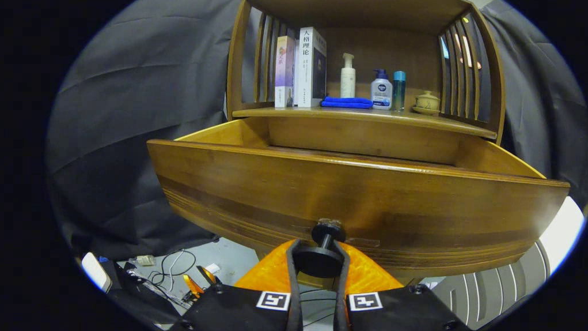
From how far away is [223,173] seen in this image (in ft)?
0.554

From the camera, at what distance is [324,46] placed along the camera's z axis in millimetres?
481

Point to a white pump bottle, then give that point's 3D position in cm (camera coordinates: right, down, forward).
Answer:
(348, 76), at (14.6, -29.6, 47.1)

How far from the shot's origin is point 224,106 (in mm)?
872

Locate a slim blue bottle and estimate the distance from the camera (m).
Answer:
[398, 90], 0.442 m

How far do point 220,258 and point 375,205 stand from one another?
976 mm

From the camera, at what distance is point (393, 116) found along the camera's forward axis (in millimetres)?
267

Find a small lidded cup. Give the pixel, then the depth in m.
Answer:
(427, 102), 0.409 m

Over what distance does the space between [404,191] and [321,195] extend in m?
0.060

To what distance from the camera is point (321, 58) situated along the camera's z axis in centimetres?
46.7

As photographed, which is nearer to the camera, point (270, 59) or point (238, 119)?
point (238, 119)

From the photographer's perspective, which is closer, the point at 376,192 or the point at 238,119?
the point at 376,192

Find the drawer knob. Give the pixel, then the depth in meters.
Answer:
(320,258), 0.113 meters

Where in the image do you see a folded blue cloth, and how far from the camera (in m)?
(346, 102), 0.448 m

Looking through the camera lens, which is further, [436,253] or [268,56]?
[268,56]

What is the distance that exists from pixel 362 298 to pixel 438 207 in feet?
0.310

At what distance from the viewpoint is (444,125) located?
0.235 metres

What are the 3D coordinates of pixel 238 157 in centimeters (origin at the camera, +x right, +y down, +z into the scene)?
(-4.7, -0.8, 15.4)

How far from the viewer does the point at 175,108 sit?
0.712 meters

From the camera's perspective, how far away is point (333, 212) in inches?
5.49

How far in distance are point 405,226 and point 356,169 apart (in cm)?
6.9

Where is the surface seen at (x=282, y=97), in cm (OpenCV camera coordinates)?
(-3.4, -20.0, 46.0)
